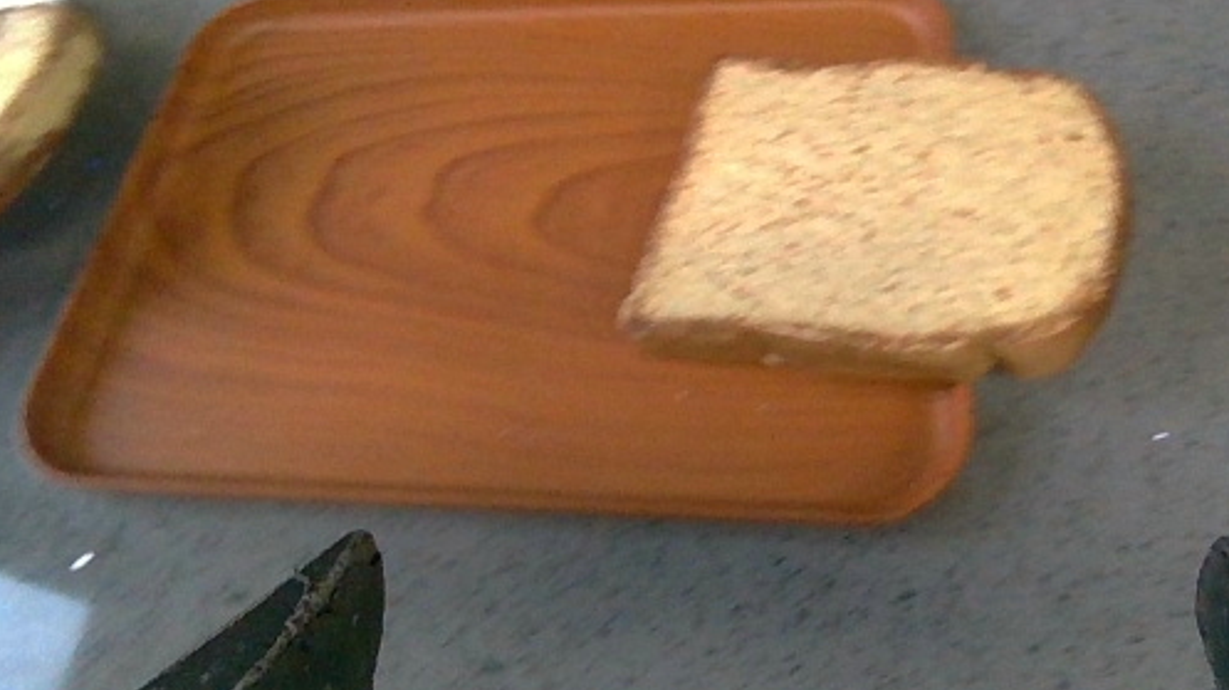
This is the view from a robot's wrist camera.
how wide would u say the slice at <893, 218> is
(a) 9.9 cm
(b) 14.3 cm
b
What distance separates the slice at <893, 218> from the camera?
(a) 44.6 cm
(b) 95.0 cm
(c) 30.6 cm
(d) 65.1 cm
c
